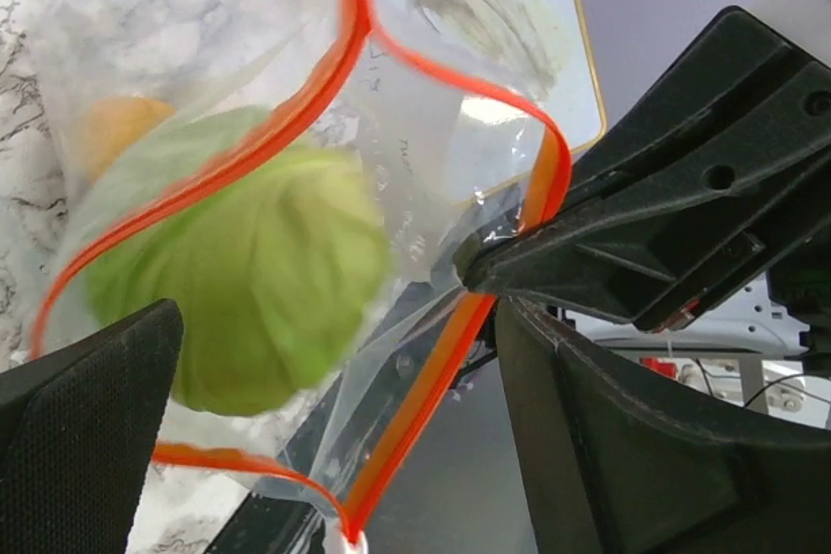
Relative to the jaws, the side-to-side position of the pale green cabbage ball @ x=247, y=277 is three centimetres left.
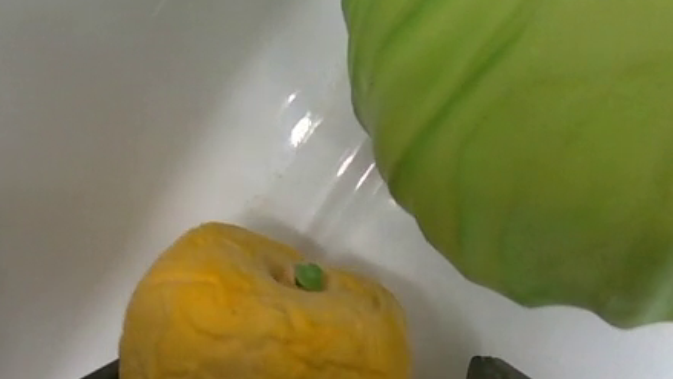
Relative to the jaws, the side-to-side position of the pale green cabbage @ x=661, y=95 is four centimetres right.
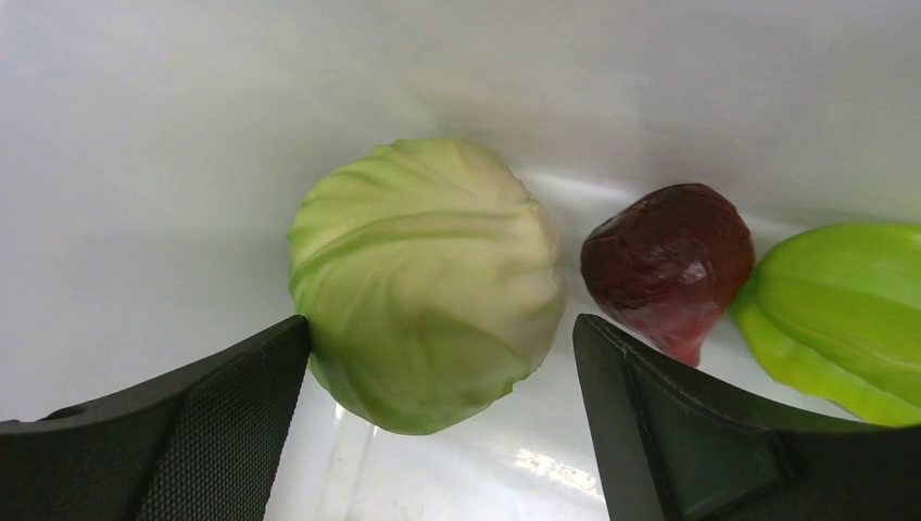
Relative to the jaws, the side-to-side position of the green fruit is ten centimetres right.
